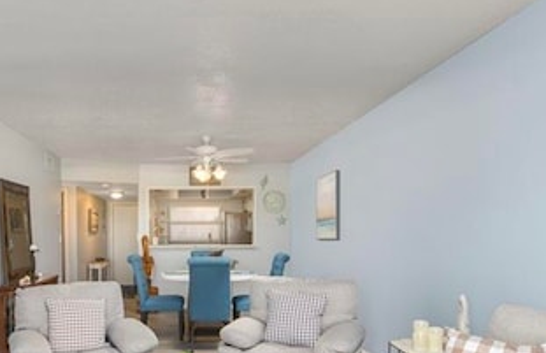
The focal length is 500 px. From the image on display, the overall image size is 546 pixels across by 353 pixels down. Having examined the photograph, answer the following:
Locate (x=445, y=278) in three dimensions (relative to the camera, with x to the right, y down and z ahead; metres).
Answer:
(1.17, 0.73, 3.63)

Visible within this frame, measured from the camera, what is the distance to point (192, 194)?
8.93 m

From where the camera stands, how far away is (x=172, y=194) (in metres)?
8.53

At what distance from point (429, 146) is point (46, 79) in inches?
114

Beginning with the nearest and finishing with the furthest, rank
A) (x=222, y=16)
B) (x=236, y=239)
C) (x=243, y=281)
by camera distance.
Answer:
(x=222, y=16), (x=243, y=281), (x=236, y=239)

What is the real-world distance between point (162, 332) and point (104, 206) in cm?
652

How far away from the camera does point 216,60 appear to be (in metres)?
3.41

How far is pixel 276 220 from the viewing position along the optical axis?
827 centimetres

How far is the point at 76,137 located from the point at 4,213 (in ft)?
4.59

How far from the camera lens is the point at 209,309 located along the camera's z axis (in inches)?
208

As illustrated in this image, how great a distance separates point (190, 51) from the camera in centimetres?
323

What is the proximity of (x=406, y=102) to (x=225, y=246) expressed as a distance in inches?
179

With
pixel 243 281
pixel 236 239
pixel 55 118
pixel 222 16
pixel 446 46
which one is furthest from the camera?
pixel 236 239

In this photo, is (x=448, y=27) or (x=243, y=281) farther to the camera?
(x=243, y=281)

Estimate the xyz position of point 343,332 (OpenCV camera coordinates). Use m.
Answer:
(0.46, 1.07, 3.38)

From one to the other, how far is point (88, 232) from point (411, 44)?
8.80 meters

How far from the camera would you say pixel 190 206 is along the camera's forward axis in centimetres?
905

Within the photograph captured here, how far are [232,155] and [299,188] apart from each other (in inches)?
74.5

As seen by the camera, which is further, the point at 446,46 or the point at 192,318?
the point at 192,318

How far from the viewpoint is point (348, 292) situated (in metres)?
3.79

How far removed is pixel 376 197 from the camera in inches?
192

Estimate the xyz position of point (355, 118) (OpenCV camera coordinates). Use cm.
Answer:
(80, -56, 539)

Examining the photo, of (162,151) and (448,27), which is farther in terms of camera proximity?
(162,151)
